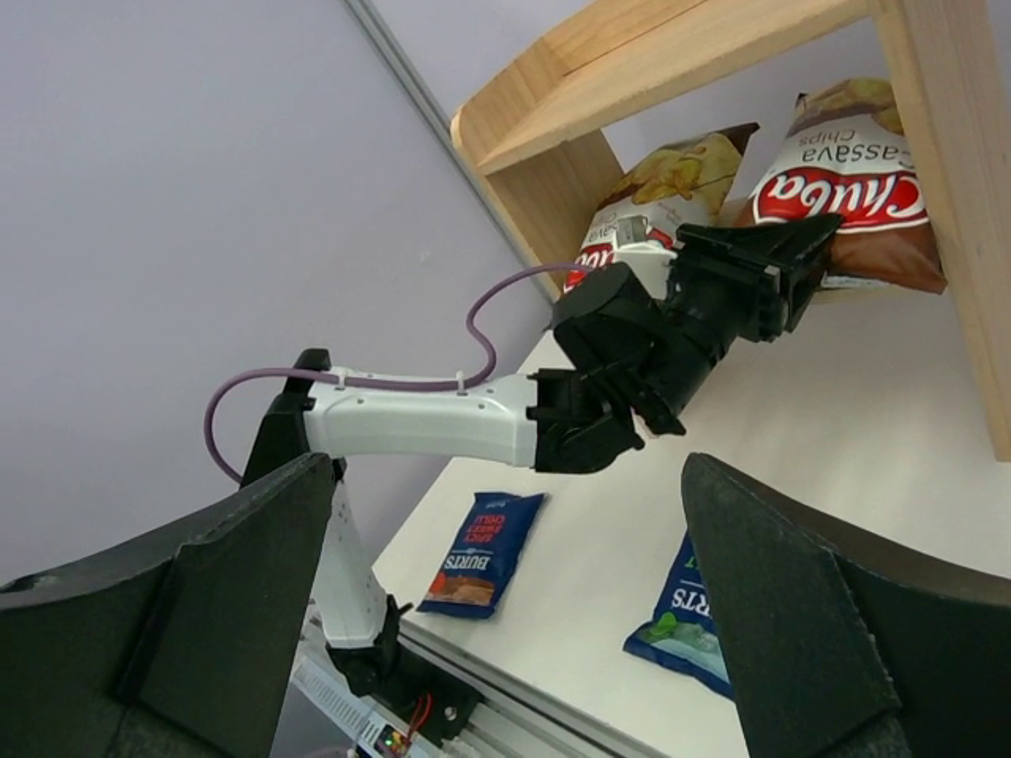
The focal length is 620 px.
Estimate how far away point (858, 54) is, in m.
0.698
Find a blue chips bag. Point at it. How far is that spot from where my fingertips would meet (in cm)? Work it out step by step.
Where the fingertips would meet: pixel (504, 466), depth ≈ 14.9 cm
Blue chips bag: pixel (479, 567), depth ≈ 81.2 cm
Forward = object depth - fingertip depth = 81.2 - 14.9 = 66.3 cm
Right of the fingertips ≈ -4.1 cm
Down from the fingertips ≈ 21.9 cm
Straight-line distance = sqrt(forward^2 + right^2 + down^2) = sqrt(66.3^2 + (-4.1)^2 + 21.9^2) = 69.9 cm
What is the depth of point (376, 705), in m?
0.764
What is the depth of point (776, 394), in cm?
76.9
